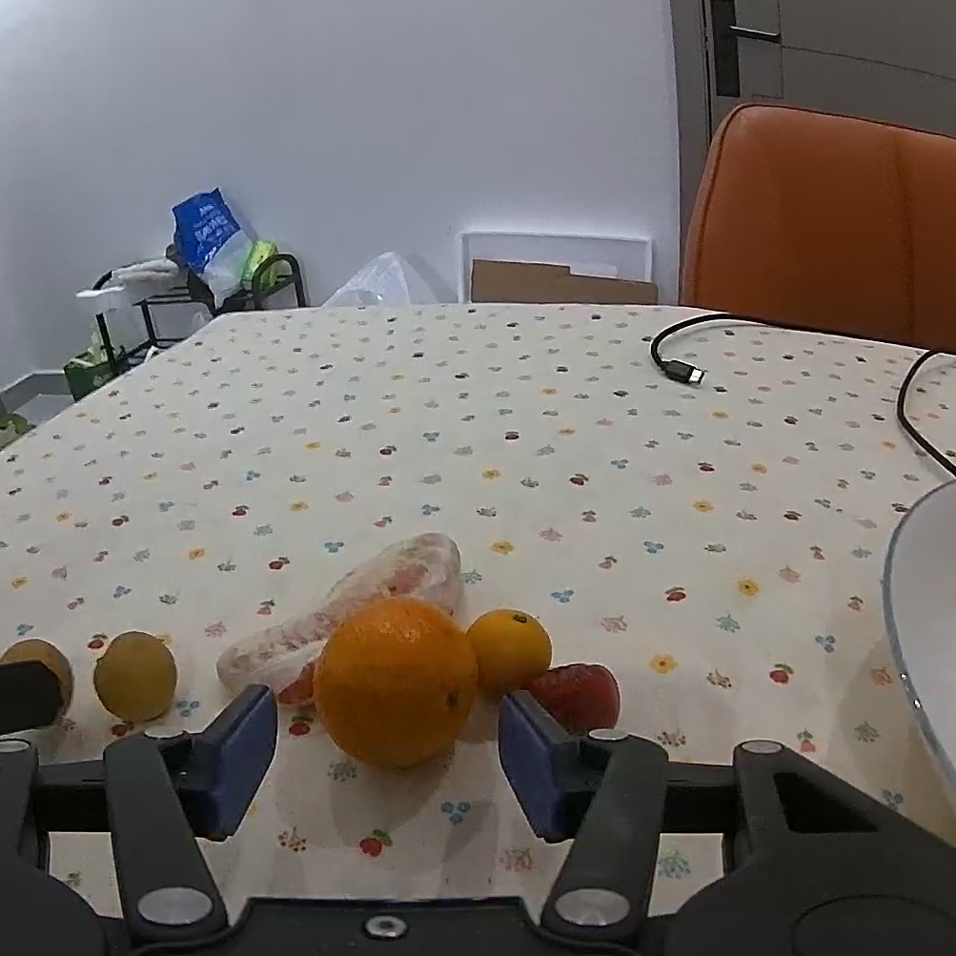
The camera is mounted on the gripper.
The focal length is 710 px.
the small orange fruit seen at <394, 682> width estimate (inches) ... 1.6
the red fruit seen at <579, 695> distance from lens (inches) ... 6.8
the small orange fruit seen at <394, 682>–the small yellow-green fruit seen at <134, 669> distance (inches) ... 3.2
